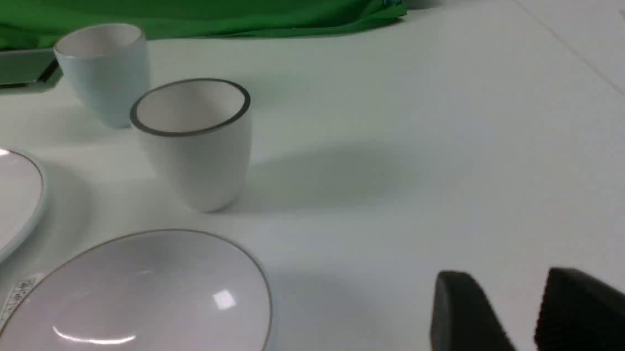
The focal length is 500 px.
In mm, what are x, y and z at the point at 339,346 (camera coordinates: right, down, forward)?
(14, 93, 272)

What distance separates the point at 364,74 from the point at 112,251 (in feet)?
1.07

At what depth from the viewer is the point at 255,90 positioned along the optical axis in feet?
1.69

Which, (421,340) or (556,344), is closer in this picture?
(556,344)

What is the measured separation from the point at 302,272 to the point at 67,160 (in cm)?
24.2

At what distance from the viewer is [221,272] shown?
0.939 feet

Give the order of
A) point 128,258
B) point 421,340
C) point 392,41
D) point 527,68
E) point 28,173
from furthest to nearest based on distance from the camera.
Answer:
point 392,41 → point 527,68 → point 28,173 → point 128,258 → point 421,340

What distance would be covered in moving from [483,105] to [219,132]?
27.0 centimetres

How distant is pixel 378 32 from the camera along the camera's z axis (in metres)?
0.62

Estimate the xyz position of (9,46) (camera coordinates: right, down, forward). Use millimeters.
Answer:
(-366, -156, 617)

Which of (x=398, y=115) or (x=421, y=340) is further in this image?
(x=398, y=115)

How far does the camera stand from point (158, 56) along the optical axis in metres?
0.59

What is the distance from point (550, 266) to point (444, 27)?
0.40 meters

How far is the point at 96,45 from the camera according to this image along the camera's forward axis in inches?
18.02

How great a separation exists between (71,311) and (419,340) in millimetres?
193

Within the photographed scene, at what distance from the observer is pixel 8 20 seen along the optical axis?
23.82 inches

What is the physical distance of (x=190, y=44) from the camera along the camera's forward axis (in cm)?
61.7

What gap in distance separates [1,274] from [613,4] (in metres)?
0.74

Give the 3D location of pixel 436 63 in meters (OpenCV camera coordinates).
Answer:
(0.135, -0.122, 0.543)

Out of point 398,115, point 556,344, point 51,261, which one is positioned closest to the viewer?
point 556,344

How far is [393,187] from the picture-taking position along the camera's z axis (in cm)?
37.7

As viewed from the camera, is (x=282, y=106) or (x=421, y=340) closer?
(x=421, y=340)

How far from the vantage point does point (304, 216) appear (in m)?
0.36
